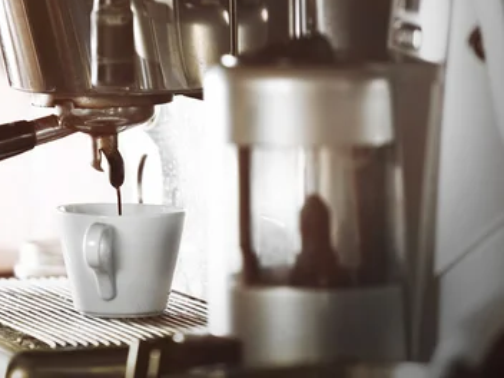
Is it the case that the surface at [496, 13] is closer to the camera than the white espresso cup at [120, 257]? yes
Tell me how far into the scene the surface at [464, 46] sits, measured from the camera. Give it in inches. 45.9 in, roughly.
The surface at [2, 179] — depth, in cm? Roughly 183.1 cm from the viewpoint.
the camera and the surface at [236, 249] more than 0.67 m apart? yes
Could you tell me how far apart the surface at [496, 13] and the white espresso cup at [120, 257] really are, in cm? Straight line: 32.9 cm.
